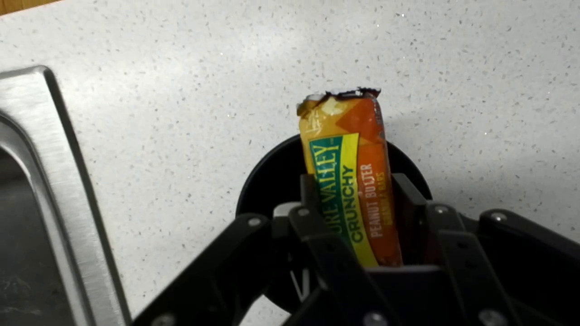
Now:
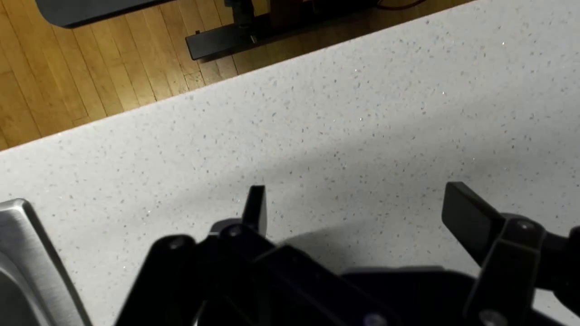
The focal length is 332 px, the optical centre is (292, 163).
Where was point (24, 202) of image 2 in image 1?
[46, 69]
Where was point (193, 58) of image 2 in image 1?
hidden
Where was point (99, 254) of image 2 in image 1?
[122, 142]
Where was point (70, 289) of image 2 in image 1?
[85, 181]
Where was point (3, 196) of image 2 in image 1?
[25, 61]
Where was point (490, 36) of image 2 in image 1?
out of view
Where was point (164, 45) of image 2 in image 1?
hidden
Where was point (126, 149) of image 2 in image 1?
[168, 16]
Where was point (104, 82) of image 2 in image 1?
hidden
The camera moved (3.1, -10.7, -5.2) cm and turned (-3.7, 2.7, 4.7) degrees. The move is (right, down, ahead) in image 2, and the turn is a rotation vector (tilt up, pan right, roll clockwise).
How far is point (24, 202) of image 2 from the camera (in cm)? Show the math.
In image 1: (46, 69)
Lens distortion: small
Corrected for the turn = (46, 69) rotated by (3.7, -2.7, -4.7) degrees = (7, 64)
Parallax in y = 64 - 202 = -138 px
Pixels from centre = 64 - 163 = -99 px
Depth = (focal length * move down - pixels from centre * move ahead) / parallax = (332 * (-10.7) - (-99) * (-5.2)) / (-138) = (-3552.4 - 514.8) / (-138) = -4067.2 / (-138) = 29.5 cm
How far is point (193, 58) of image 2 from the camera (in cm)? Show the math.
In image 1: hidden, so can't triangulate
Depth: about 104.9 cm
